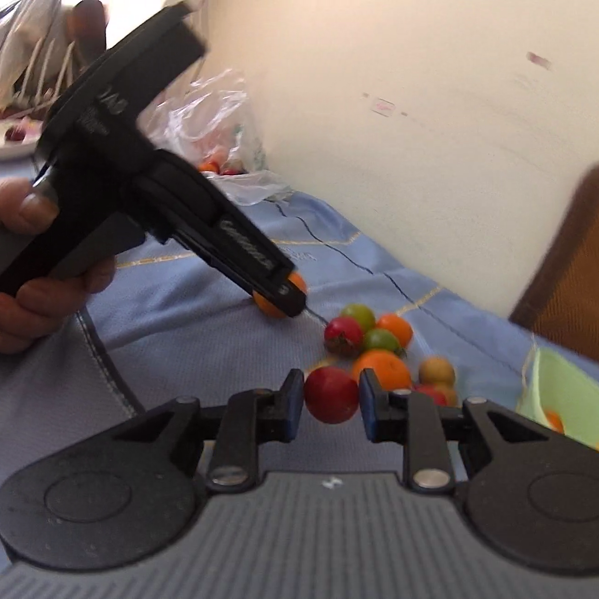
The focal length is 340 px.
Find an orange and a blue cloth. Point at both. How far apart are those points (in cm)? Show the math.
Orange: at (392, 373), depth ≈ 19.9 cm
Blue cloth: at (177, 329), depth ≈ 19.7 cm
Offset across the image ≈ 13.4 cm
Depth offset = 19.9 - 19.7 = 0.2 cm
Distance = sqrt(offset across the image^2 + depth offset^2) = sqrt(13.4^2 + 0.2^2) = 13.4 cm
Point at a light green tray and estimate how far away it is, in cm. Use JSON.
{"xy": [592, 414], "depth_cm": 25.2}
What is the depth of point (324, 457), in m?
0.158
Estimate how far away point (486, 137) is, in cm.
40.9
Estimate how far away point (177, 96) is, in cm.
69.4
